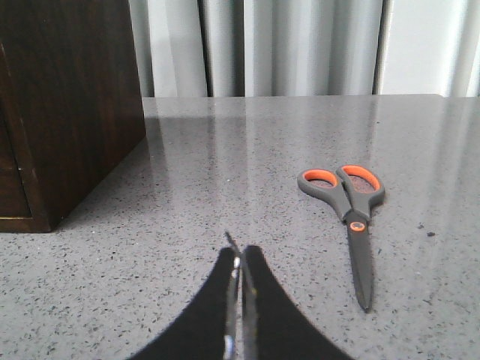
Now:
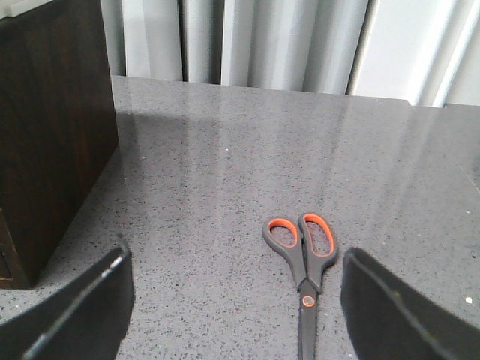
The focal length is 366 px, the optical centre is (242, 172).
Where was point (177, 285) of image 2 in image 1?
[207, 224]
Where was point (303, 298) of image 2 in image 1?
[350, 225]
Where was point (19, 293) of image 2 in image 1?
[38, 236]
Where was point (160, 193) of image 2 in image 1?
[187, 164]
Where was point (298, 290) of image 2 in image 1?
[343, 222]
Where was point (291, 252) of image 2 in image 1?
[331, 191]
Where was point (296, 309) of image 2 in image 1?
[344, 238]
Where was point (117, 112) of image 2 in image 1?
[145, 116]
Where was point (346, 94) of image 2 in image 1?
[372, 94]
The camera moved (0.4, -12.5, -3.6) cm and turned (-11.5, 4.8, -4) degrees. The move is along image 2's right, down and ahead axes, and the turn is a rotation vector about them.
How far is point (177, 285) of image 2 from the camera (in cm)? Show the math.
Match in image 1: (207, 224)
Lens distortion: small
With the camera's turn undone = (207, 224) rotated by (11.5, -4.8, 4) degrees = (175, 147)
Disparity in y = 147 - 285 = -138 px
Pixels from centre = 147 - 172 = -25 px
Depth = (focal length · move down - pixels from centre · move ahead) / disparity = (366 · (-12.5) - (-25) · (-3.6)) / (-138) = (-4575 - 90) / (-138) = -4665 / (-138) = 33.8 cm
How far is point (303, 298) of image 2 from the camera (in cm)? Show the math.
Match in image 1: (350, 225)
Lens distortion: small
With the camera's turn undone = (350, 225) rotated by (11.5, -4.8, 4) degrees = (315, 157)
Disparity in y = 157 - 298 = -141 px
Pixels from centre = 157 - 172 = -15 px
Depth = (focal length · move down - pixels from centre · move ahead) / disparity = (366 · (-12.5) - (-15) · (-3.6)) / (-141) = (-4575 - 54) / (-141) = -4629 / (-141) = 32.8 cm
